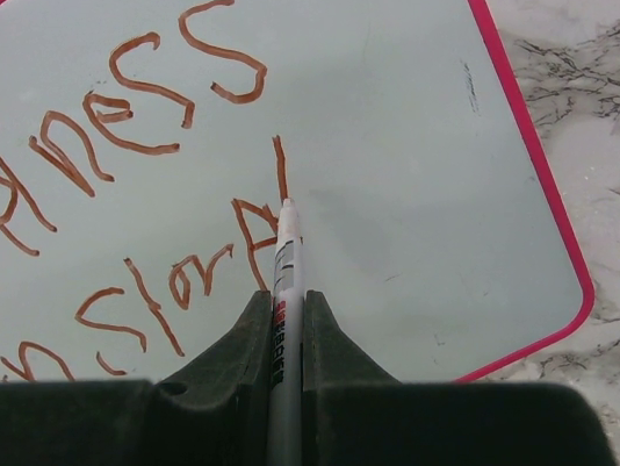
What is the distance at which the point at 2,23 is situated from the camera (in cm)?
17.6

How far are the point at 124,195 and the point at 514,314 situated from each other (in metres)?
0.21

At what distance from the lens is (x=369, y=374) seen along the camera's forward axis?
82mm

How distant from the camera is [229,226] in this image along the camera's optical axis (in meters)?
0.21

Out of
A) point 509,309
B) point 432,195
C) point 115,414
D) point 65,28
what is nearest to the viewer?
point 115,414

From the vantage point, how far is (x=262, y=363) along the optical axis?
0.287 ft

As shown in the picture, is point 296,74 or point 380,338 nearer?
point 296,74

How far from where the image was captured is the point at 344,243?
22.1 cm

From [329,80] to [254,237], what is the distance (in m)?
0.08

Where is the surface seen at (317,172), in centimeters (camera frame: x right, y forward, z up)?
(0.3, 20.5, 2.7)

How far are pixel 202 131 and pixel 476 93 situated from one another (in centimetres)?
11.8

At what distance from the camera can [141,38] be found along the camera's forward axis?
0.18m

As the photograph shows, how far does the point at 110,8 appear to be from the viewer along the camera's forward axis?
17.5 centimetres

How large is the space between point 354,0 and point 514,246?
5.45 inches

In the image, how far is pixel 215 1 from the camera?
6.92 inches

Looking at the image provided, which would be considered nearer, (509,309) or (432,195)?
(432,195)

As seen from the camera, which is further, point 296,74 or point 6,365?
point 6,365

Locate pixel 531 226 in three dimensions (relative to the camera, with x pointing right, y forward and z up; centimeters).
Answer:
(10.9, 22.3, 0.3)

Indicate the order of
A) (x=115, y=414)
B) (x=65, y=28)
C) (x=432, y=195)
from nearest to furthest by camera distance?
1. (x=115, y=414)
2. (x=65, y=28)
3. (x=432, y=195)

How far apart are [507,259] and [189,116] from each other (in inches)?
6.61

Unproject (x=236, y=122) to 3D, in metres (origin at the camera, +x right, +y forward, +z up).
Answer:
(-0.031, 0.194, 0.047)

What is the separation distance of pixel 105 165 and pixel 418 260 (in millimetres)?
153

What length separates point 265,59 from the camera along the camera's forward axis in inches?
7.27
